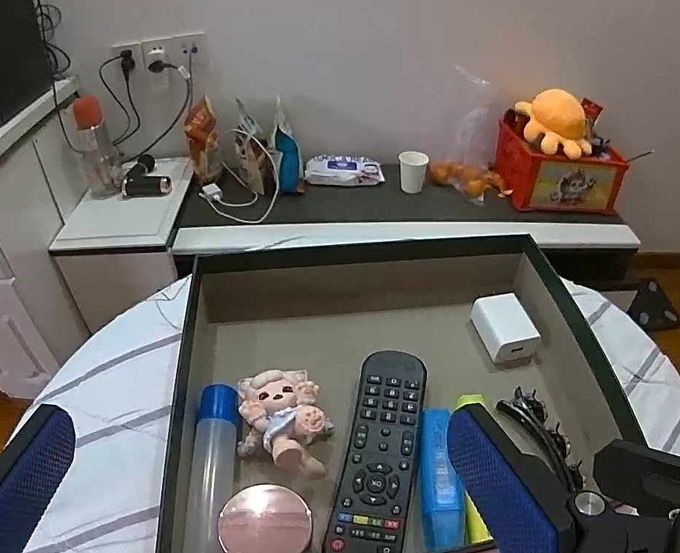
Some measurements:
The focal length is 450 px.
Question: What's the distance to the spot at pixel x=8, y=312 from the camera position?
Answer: 0.794 m

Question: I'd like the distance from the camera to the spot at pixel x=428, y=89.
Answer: 1.096 m

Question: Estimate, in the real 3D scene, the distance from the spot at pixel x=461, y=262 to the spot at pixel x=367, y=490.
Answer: 0.204 m

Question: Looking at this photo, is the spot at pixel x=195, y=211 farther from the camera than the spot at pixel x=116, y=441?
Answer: yep

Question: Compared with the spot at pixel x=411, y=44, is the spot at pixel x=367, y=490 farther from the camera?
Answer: nope

